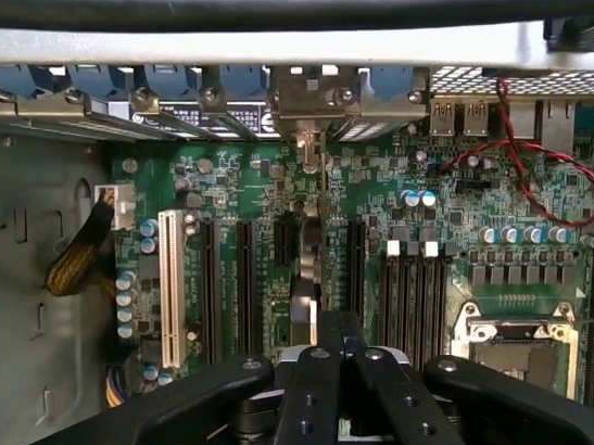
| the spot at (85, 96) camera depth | 5.0 inches |
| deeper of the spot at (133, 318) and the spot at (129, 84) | the spot at (133, 318) |
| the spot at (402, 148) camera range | 9.3 inches |
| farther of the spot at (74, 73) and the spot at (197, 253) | the spot at (197, 253) |
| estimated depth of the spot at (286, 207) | 9.5 inches |
